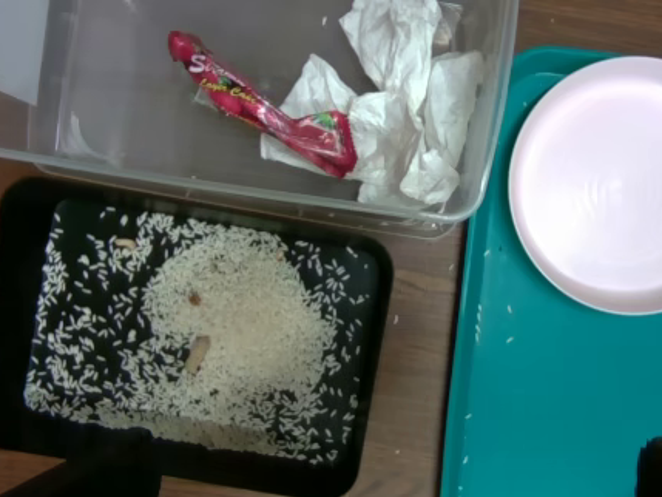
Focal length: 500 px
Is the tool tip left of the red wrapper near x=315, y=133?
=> no
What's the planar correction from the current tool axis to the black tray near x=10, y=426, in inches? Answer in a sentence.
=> The in-plane displacement from the gripper axis to the black tray near x=10, y=426 amounts to 11.5 in to the left and 7.5 in down.
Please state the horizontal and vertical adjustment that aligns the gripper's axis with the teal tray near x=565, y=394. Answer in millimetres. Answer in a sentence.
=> In the gripper's frame, pointing the fingers straight at the teal tray near x=565, y=394 calls for a shift of 126 mm to the right and 177 mm down.
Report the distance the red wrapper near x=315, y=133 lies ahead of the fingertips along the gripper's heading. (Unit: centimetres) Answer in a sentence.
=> Moving straight along its axis, the tool tip reaches the level of the red wrapper near x=315, y=133 after 28.0 cm.
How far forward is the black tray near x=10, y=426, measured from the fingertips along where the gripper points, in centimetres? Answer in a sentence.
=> Measured along the approach axis, the fingertips are short of the black tray near x=10, y=426 by 21.2 cm.
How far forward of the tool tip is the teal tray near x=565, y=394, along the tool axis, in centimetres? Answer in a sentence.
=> The teal tray near x=565, y=394 lies ahead of the gripper tips, along the gripper axis, by 23.7 cm.
